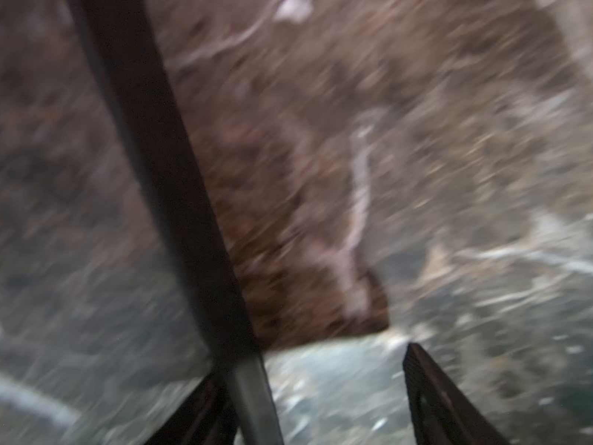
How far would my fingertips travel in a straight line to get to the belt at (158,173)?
About 3.3in from the belt at (158,173).
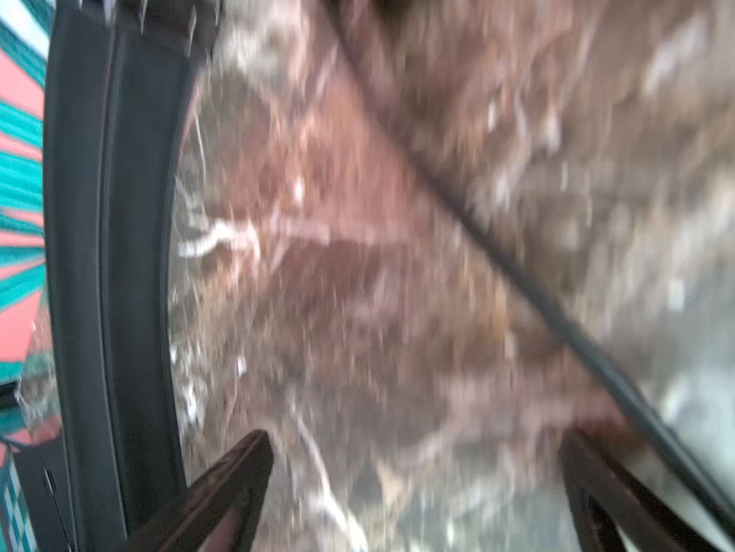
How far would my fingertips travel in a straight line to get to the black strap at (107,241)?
About 9.9in from the black strap at (107,241).
